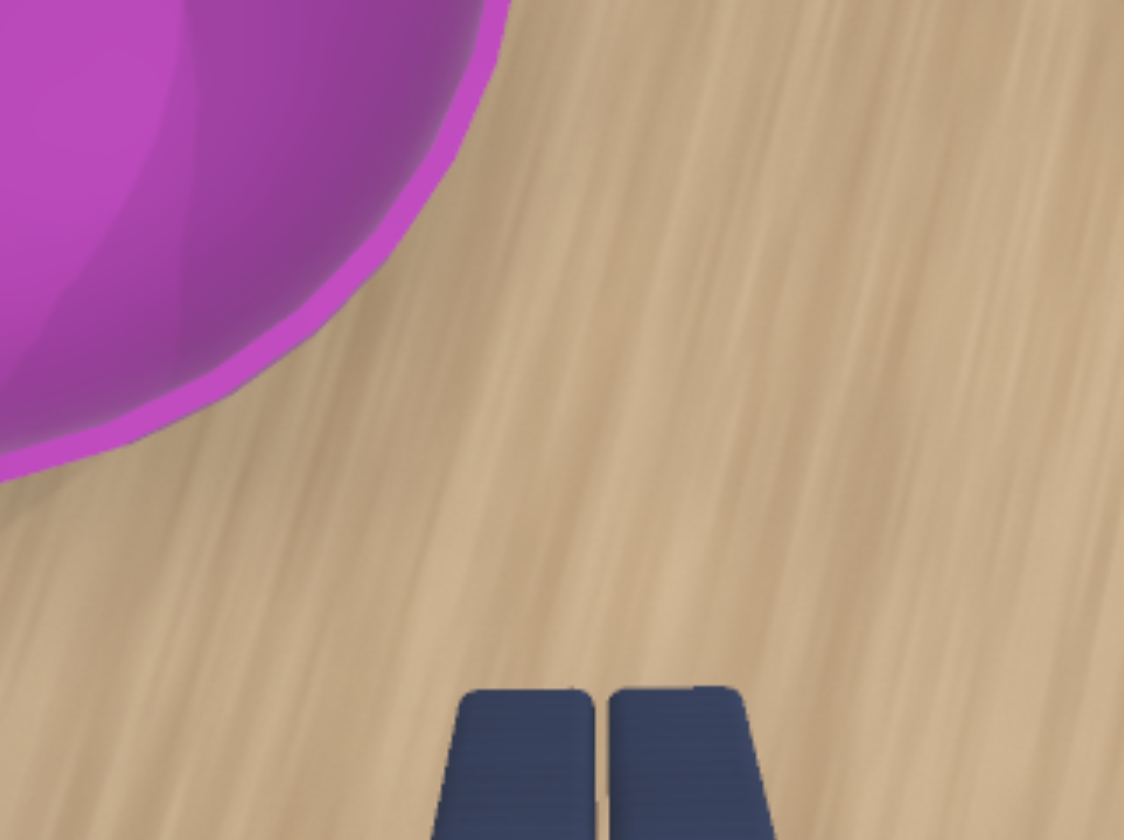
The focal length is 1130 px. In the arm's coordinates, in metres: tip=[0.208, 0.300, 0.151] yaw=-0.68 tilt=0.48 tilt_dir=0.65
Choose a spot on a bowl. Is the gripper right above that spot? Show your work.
Bowl: at (64, 110)
Where the gripper would land: (533, 700)
Error right in the picture ~ -0.072 m
Error up in the picture ~ 0.092 m
Picture right, in the arm's axes = (cos(yaw), sin(yaw)) = (cos(-0.68), sin(-0.68)) = (0.778, -0.629)
Picture up, in the arm's axes = (-sin(yaw), cos(yaw)) = (0.629, 0.778)
Move = error right * picture right + error up * picture up = -0.072 * (0.778, -0.629) + 0.092 * (0.629, 0.778) = (0.002, 0.117) m
Target = tip + move = (0.208, 0.300) + (0.002, 0.117) = (0.210, 0.417) m
Length of the move = sqrt(0.002**2 + 0.117**2) = 0.117 m
Lined up (within 0.02 m)? 0.117 >= 0.02, so no
